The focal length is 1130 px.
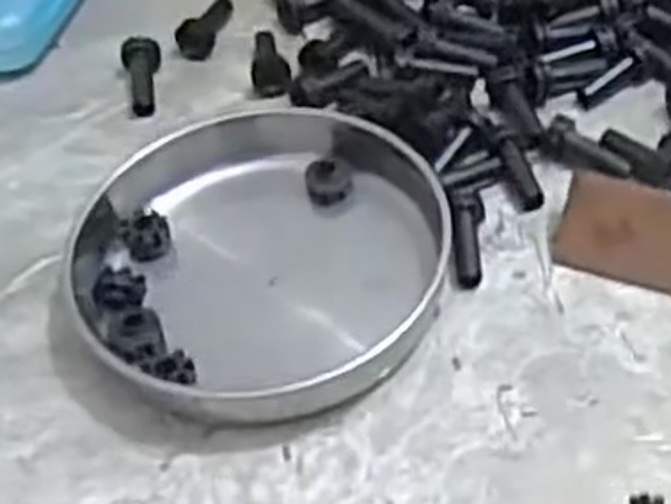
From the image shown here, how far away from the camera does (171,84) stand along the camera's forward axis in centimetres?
54.1

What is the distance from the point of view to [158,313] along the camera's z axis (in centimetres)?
43.7

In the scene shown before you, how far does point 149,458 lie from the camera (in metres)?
0.395

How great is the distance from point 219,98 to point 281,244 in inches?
3.97

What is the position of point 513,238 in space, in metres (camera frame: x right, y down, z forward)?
(0.071, -0.005, 0.447)

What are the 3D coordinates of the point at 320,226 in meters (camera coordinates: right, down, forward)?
(-0.006, -0.010, 0.466)

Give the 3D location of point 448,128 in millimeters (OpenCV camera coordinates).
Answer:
(48, -52, 476)

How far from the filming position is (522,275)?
17.04 inches

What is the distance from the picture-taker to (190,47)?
0.546 m

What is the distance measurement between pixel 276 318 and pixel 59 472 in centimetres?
9.5

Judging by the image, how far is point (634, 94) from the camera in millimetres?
493

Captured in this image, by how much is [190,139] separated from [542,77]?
156 mm

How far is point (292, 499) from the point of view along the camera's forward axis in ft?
1.242

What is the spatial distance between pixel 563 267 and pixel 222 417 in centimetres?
14.2

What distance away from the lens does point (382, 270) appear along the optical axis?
44.6 centimetres

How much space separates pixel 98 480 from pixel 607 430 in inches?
6.86

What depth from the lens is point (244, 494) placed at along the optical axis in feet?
1.256
